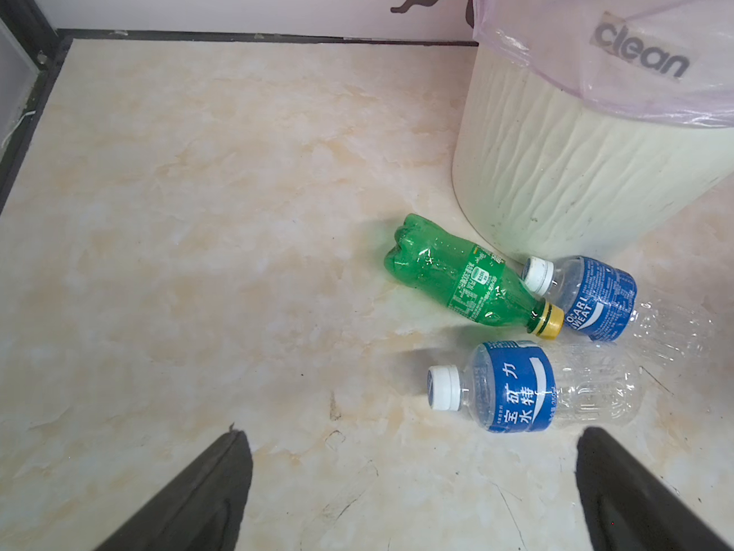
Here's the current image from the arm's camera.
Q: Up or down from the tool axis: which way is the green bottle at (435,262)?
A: down
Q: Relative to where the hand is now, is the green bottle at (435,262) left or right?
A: right
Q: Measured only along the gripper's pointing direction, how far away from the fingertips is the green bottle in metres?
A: 0.220
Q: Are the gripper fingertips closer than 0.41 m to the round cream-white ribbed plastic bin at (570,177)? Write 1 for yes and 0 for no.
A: 1
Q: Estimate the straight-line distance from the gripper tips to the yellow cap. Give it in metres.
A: 0.256
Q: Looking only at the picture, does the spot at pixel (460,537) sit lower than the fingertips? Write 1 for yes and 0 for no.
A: 1
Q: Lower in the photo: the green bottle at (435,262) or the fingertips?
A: the fingertips
